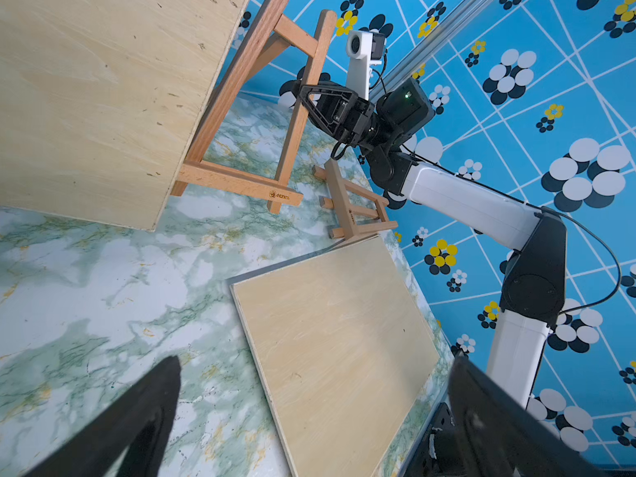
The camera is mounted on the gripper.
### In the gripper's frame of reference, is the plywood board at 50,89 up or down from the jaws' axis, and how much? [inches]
It's 2.9 in up in the gripper's frame.

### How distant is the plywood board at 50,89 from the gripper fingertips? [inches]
Distance is 10.0 in.

